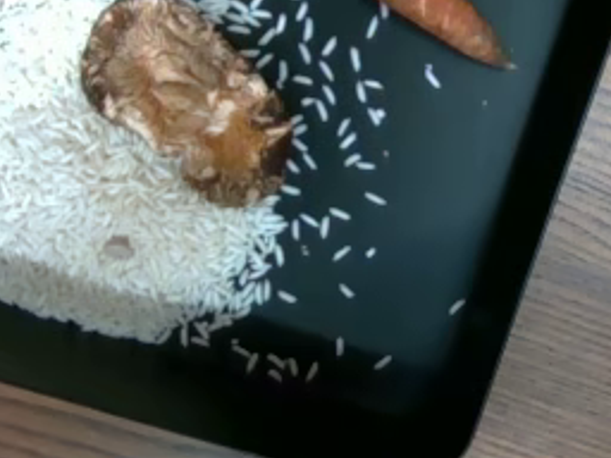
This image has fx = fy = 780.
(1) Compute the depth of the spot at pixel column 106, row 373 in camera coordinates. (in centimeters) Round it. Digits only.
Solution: 27
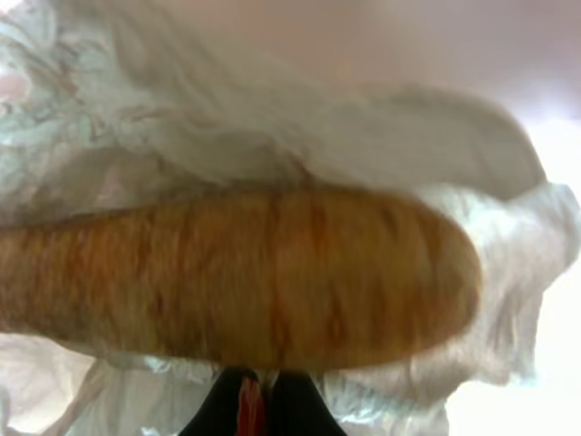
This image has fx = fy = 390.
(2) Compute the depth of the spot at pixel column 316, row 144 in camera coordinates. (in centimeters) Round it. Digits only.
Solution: 8
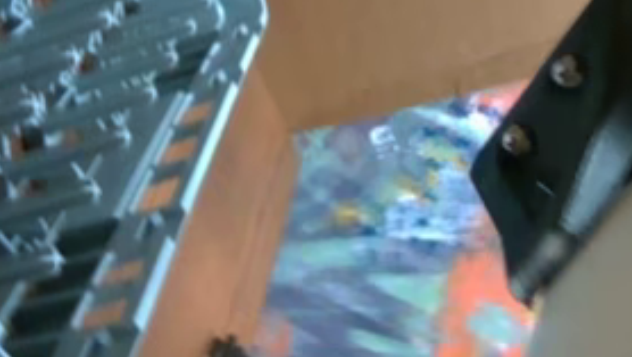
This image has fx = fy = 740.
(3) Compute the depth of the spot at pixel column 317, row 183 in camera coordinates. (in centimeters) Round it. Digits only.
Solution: 101
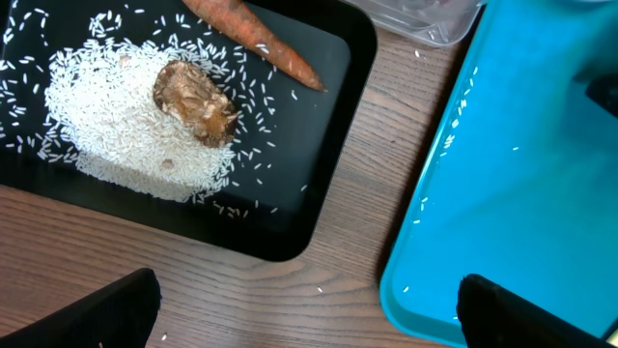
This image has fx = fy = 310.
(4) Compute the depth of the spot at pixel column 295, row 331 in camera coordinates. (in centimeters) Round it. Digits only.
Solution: 29
